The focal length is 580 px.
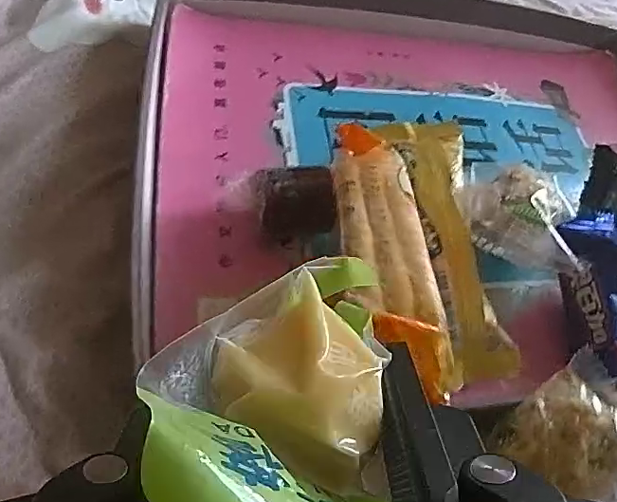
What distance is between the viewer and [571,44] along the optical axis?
33.6 cm

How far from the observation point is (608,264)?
20.2 centimetres

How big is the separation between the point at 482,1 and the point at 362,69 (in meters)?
0.093

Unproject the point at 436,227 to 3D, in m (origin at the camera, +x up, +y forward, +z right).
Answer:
(0.008, 0.209, 0.046)

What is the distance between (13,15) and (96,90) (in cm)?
7.8

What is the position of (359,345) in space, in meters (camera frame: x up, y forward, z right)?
(-0.018, 0.107, 0.009)

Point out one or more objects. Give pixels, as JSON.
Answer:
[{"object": "green-and-clear snack packet", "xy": [290, 413]}, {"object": "shallow tray", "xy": [154, 166]}]

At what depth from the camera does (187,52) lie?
269mm

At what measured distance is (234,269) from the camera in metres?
0.214

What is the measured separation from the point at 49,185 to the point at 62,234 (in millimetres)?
24

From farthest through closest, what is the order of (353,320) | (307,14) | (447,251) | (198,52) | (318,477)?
1. (307,14)
2. (198,52)
3. (447,251)
4. (353,320)
5. (318,477)

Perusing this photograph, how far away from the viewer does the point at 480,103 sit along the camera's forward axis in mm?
296

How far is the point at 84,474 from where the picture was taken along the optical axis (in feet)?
0.253

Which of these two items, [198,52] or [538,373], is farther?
[198,52]

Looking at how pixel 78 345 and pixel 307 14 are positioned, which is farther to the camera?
pixel 307 14

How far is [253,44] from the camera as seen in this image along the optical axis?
11.24 inches

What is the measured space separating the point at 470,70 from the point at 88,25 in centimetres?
20.9

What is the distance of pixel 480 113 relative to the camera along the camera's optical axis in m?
0.292
